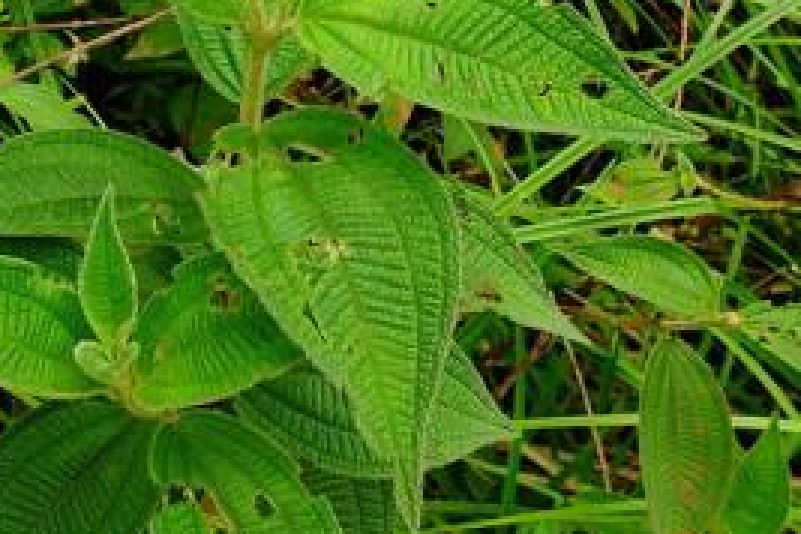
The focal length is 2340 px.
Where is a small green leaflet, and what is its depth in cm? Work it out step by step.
Location: (355, 280)
Opposite edges: (268, 148), (415, 520)
Size in pixels = sqrt((415 - 268)**2 + (520 - 148)**2) = 400 px
Real size ~ 9.5 cm
Distance from the camera = focal length * real size / size in pixels = 2340 * 9.5 / 400 = 55.6 cm
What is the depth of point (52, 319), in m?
0.599
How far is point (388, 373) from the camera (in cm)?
53.7
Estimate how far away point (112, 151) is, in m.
0.626
